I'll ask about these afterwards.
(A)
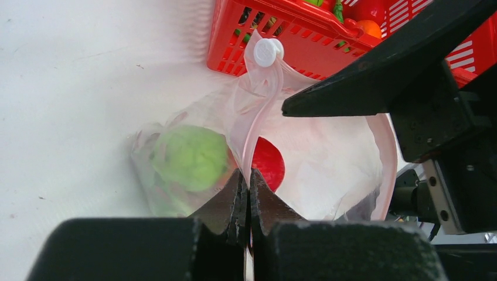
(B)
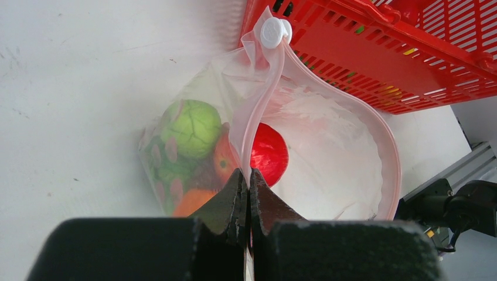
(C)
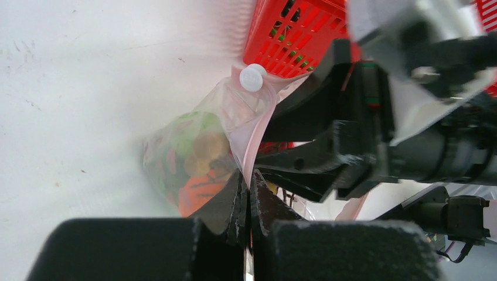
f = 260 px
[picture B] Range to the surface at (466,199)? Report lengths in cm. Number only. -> 44.6
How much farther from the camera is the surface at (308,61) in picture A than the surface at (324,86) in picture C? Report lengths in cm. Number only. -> 21.8
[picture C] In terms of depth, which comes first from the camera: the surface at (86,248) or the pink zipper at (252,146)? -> surface at (86,248)
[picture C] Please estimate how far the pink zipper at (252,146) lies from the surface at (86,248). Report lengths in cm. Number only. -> 11.1
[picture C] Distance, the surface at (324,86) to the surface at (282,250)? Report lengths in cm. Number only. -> 13.7
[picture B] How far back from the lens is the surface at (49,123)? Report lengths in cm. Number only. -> 36.1
